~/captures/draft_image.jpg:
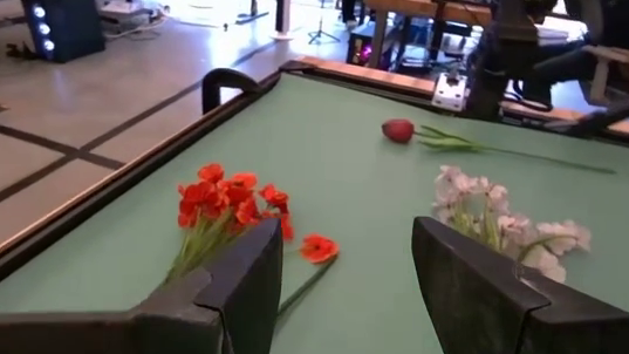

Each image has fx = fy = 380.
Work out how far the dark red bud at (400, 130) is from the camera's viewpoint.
approximately 55cm
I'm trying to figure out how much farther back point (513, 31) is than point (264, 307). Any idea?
approximately 47cm
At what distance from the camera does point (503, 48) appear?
approximately 56cm
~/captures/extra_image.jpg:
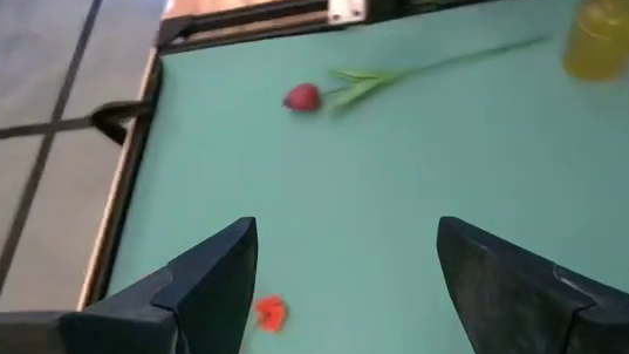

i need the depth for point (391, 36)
approximately 52cm
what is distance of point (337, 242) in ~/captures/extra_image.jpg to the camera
approximately 43cm
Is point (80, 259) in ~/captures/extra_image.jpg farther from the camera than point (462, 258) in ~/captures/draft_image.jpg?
yes
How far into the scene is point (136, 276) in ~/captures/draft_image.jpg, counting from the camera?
approximately 33cm
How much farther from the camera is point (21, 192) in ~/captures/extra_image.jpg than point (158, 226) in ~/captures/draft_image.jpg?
140cm
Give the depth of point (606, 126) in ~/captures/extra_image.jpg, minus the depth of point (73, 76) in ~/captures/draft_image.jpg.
-232cm
